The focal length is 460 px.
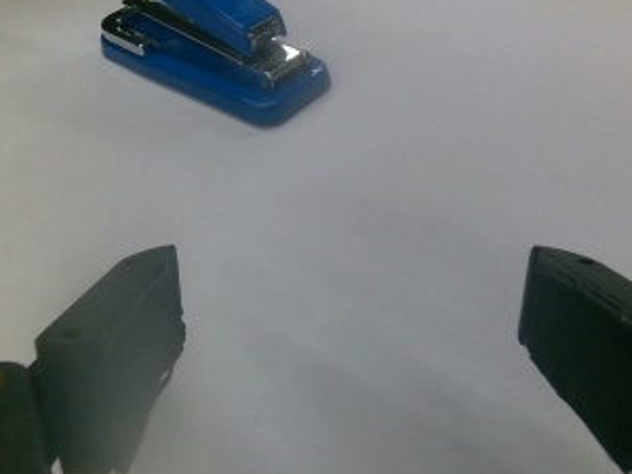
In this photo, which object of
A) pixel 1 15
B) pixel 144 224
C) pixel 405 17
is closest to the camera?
pixel 144 224

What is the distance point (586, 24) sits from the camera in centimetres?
25.0

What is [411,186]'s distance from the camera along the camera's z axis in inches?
7.03

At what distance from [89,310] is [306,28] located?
0.774 ft

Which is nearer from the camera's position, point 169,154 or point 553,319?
point 553,319

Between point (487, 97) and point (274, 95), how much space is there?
9.8 centimetres

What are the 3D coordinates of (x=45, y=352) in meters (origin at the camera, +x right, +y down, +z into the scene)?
(-0.037, 0.016, 0.062)

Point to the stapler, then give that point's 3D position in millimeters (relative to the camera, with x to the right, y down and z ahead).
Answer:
(213, 45), at (-48, -89, 212)

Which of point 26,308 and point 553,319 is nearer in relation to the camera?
point 553,319

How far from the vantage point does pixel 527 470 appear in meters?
0.113

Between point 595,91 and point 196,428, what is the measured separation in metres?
0.218

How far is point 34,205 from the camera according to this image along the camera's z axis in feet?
0.599

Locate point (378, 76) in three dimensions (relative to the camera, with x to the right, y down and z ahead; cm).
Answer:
(3.1, -7.9, 22.8)

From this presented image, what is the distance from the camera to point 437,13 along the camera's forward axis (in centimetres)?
26.6

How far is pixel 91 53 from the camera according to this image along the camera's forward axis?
0.260 m

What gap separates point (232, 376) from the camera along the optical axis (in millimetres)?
133

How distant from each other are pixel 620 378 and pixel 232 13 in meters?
0.192

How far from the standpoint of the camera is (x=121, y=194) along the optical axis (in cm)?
18.4
